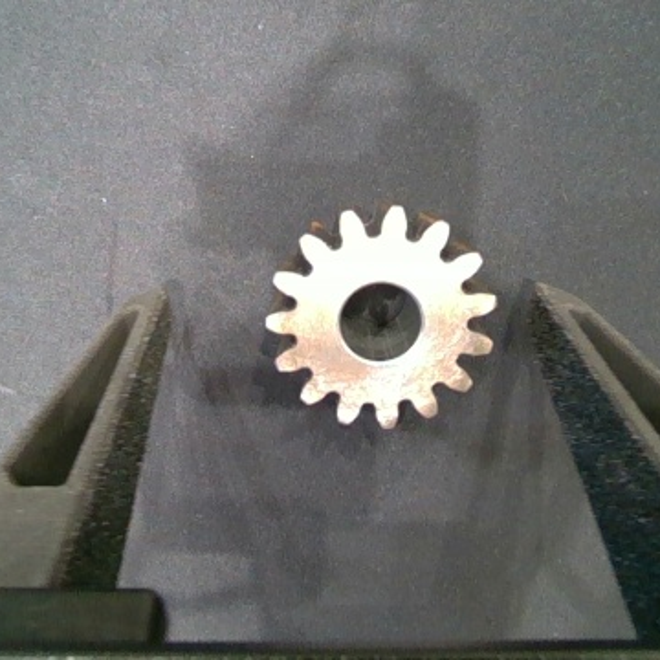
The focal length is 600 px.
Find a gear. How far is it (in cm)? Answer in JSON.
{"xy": [378, 360], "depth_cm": 11.8}
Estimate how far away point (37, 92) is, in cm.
12.6
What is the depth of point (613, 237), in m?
0.13
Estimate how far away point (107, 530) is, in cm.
8.0
